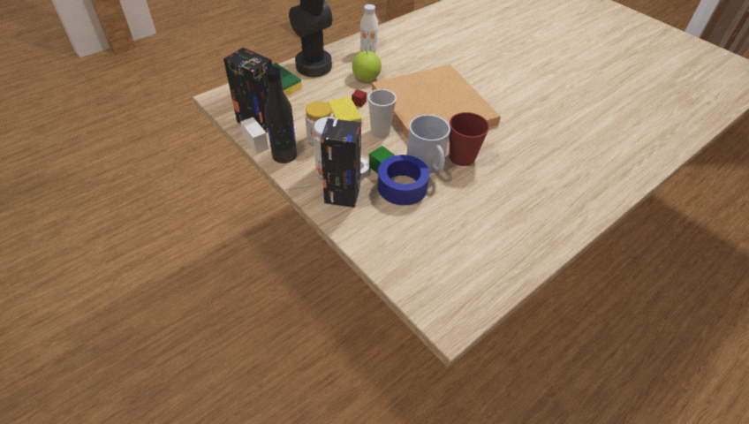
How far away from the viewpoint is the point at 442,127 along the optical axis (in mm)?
1170

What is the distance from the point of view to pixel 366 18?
1420 millimetres

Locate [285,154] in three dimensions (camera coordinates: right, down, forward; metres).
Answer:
(-0.206, -0.134, 1.169)

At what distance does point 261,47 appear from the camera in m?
2.944

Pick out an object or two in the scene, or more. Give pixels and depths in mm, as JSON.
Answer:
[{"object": "block", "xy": [254, 135], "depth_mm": 1175}, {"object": "mug", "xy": [428, 147], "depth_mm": 1123}]

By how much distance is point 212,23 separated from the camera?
310.9 centimetres

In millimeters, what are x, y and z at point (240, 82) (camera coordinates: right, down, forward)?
(-310, -300, 1168)

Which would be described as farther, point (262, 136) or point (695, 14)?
point (695, 14)

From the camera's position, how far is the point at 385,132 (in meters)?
1.247

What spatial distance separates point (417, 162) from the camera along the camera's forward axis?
1137 mm

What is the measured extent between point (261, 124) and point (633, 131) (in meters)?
0.956

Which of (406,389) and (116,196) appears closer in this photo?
(406,389)

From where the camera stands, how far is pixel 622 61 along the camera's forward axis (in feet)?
5.054

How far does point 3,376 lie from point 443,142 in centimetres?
156.3

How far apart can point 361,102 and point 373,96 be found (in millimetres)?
113

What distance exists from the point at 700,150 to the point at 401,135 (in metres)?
0.768

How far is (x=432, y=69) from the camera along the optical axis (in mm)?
1425

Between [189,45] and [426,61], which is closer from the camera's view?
[426,61]
